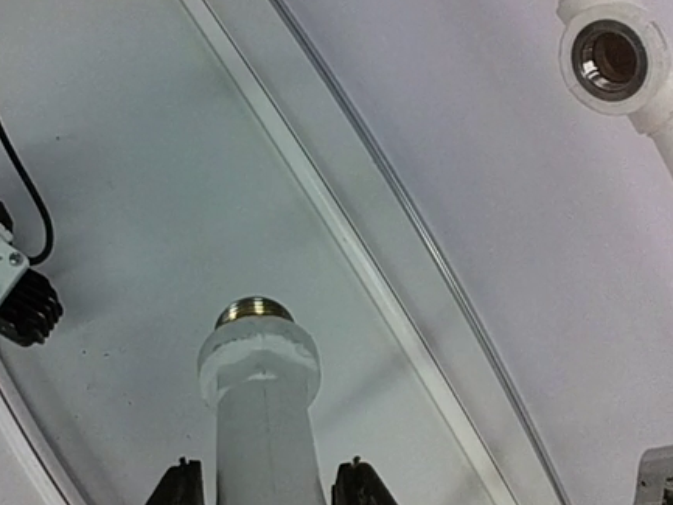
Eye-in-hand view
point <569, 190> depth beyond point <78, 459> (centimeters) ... 23.8
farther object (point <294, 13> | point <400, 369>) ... point <294, 13>
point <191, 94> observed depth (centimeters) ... 55.3
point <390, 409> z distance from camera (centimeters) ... 55.4
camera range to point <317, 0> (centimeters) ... 70.9
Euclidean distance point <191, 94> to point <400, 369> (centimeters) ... 38.0
